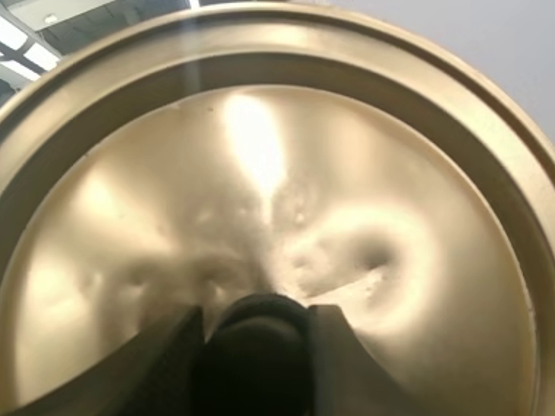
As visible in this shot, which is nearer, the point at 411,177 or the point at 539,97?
the point at 411,177

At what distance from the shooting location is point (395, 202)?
0.138 meters

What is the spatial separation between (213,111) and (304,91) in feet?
0.075

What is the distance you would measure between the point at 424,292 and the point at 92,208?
0.083 metres

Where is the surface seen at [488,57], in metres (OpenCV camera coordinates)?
(0.144, -0.103, 0.375)

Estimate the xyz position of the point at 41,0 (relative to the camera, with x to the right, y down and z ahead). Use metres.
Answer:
(-1.142, -1.010, 2.785)

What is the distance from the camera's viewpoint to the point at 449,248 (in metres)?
0.137

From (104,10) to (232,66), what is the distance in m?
3.211

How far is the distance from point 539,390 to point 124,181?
0.370 feet

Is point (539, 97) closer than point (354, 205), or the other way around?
point (354, 205)

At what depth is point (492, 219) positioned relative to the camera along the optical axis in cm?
13.7

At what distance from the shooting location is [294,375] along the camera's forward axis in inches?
4.54

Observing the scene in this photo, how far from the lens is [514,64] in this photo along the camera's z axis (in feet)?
1.230

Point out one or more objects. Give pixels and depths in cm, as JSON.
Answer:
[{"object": "golden lid", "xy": [278, 161], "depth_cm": 14.0}, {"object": "black knob", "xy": [257, 368], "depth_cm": 11.6}]

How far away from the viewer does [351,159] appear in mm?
139

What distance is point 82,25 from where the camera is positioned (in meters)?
3.099

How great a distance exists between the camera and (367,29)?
13.3 centimetres
